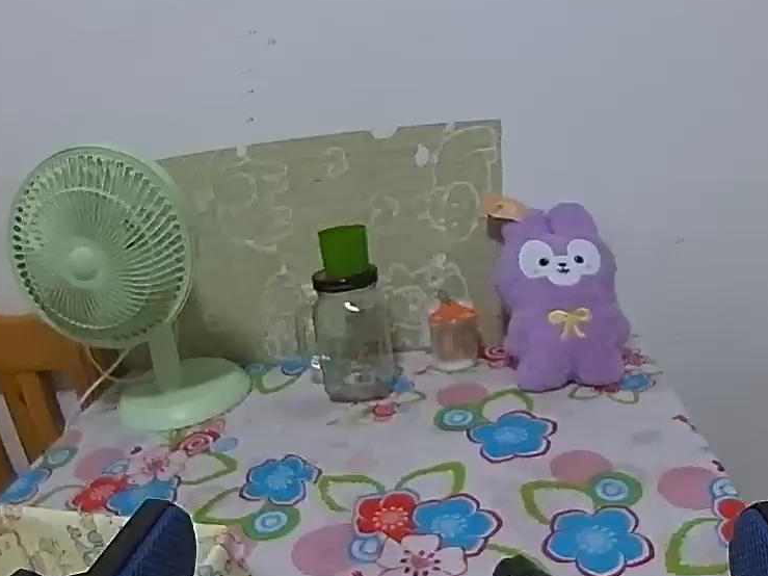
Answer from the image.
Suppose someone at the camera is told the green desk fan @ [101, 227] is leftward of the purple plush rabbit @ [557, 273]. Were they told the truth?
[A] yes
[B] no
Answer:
A
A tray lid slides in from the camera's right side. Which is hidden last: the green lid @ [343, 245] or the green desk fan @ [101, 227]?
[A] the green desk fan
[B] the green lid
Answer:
A
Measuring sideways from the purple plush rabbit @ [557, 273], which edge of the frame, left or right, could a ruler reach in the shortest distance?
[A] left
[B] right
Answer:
B
